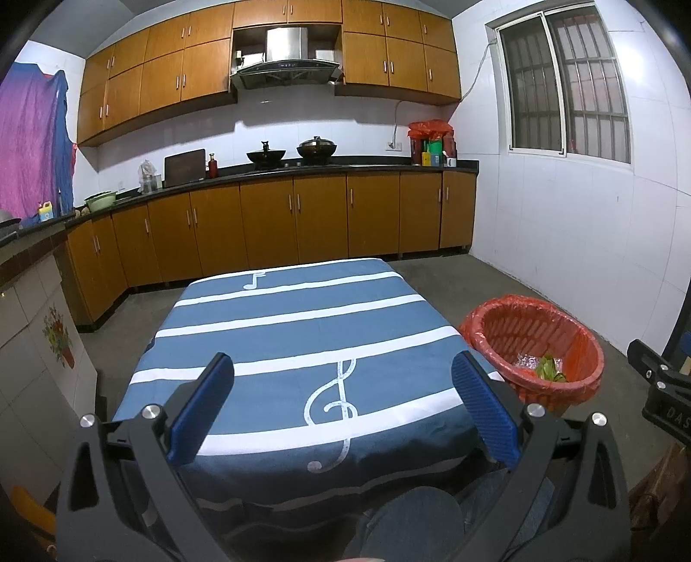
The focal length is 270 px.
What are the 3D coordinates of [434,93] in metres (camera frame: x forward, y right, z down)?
(1.787, 0.791, -1.646)

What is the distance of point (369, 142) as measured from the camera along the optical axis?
2200mm

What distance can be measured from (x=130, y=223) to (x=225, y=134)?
110.2 centimetres

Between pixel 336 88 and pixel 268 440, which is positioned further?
pixel 336 88

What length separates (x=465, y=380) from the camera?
10.3cm

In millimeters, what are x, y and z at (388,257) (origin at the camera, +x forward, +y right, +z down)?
(2180, 368, -207)

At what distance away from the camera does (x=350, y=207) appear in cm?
186.7

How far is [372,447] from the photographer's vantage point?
245mm

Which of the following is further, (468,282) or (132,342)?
(468,282)

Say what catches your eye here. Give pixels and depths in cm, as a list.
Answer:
- table (277, 328): 44.7 cm

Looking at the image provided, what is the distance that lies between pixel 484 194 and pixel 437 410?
2.15 m

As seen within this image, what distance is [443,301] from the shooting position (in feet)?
4.97

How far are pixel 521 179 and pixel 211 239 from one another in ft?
7.48

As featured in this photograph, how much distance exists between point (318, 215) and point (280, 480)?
1.76 m

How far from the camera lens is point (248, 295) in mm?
573

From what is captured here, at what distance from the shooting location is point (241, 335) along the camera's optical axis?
430 mm

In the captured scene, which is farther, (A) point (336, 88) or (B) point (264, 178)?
(A) point (336, 88)

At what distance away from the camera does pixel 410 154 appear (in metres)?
2.31
